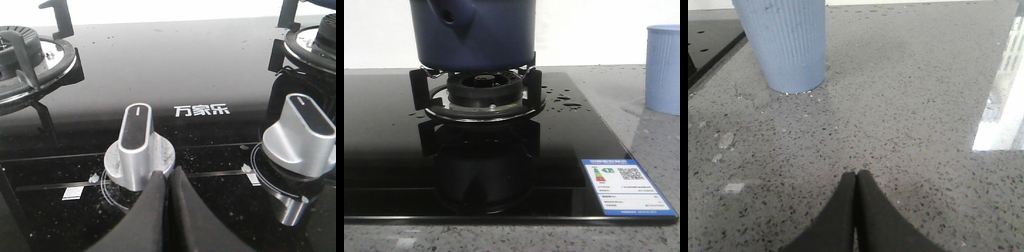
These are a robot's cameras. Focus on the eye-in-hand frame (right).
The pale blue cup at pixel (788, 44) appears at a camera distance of 8.2 inches.
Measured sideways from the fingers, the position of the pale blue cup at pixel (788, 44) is 2.2 inches to the left.
